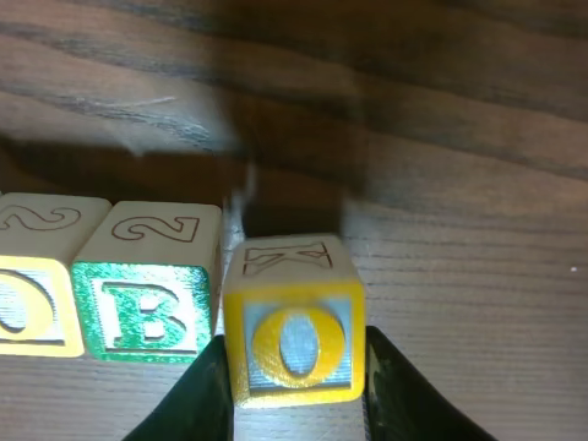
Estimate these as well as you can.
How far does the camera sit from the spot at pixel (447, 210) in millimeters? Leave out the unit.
118
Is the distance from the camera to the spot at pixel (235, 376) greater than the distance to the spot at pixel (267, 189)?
No.
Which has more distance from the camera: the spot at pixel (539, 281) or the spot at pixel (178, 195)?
spot at pixel (539, 281)
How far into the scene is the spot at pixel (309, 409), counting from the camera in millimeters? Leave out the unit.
158
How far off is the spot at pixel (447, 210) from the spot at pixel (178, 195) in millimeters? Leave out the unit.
78
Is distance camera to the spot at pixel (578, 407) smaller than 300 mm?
Yes.
